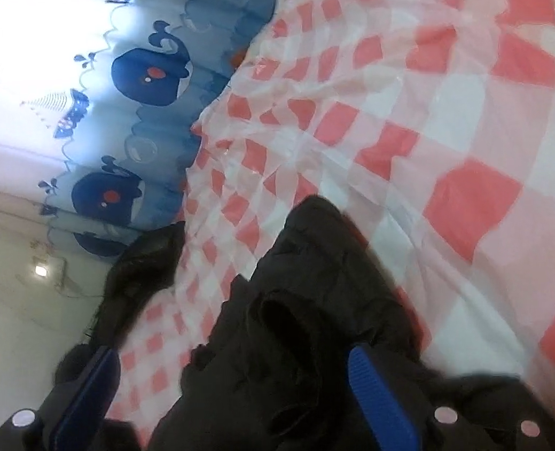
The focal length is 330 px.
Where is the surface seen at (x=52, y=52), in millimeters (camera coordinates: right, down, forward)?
(-651, -560, 721)

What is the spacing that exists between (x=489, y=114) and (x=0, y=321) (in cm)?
165.1

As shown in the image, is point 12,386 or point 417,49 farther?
point 12,386

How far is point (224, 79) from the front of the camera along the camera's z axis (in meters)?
0.946

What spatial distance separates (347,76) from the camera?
0.371m

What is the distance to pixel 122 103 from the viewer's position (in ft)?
2.851

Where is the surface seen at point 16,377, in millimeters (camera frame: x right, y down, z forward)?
(-990, 566, 859)

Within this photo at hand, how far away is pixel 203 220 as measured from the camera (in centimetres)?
76.2

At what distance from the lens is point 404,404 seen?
0.245 ft

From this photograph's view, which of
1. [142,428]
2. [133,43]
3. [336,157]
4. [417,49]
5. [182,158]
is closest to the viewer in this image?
[417,49]

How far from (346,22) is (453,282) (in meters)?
0.389

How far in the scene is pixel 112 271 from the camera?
0.959 m

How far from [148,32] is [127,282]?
789mm

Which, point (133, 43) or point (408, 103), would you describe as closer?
point (408, 103)

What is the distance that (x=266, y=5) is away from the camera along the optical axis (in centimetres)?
88.0

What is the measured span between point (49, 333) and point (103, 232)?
63.9 cm

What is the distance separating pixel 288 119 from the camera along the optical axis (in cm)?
51.1

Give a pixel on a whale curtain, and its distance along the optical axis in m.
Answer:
(148, 66), 0.852 m
